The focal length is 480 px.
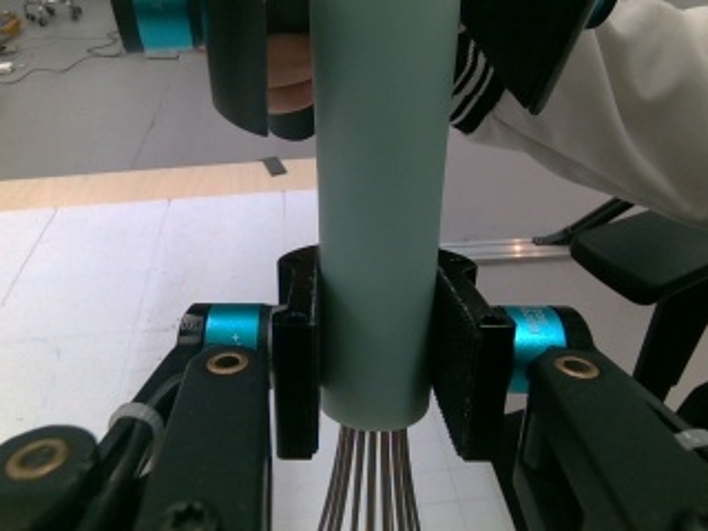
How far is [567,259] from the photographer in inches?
58.18

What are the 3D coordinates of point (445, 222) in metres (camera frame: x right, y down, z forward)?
(0.298, -0.142, 1.596)

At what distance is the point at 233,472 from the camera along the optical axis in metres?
0.049

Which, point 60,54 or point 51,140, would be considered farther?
point 60,54

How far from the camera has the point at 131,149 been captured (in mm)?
1957

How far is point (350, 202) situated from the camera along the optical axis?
8.4cm

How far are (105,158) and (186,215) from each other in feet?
5.498

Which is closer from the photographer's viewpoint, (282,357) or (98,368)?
(282,357)

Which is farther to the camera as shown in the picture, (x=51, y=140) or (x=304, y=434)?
(x=51, y=140)

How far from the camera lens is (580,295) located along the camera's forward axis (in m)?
1.370

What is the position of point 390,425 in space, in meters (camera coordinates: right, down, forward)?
(0.007, 0.030, 0.091)

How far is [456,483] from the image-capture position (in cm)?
29.8

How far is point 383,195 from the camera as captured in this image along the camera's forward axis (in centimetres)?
8.1

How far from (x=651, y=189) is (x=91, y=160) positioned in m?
2.043

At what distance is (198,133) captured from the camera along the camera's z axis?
2.068 m

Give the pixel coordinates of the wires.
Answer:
(370, 483)

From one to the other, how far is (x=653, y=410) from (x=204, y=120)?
2.334 meters

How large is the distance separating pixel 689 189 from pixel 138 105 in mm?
2467
